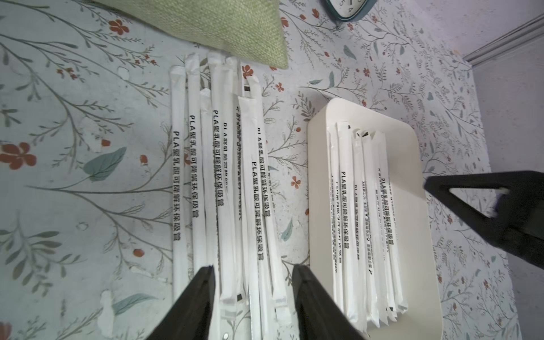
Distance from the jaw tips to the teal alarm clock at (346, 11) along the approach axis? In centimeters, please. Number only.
28.9
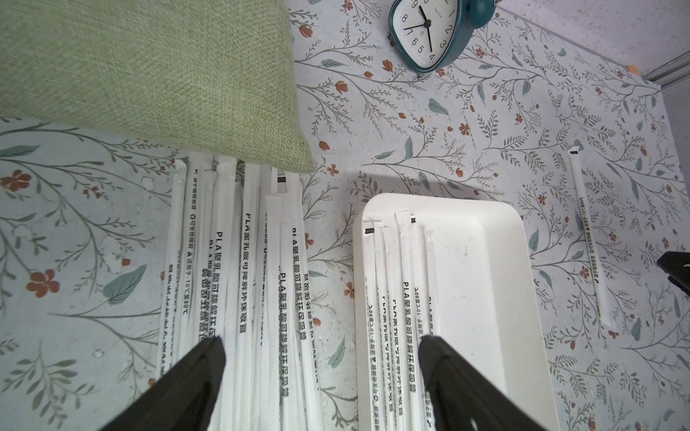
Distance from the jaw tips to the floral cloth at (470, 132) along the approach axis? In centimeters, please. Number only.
25.5
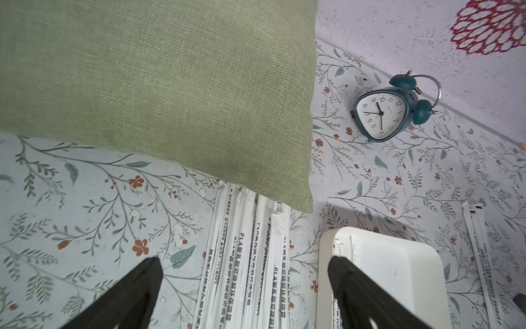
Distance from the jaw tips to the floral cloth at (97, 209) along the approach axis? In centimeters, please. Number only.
10.8
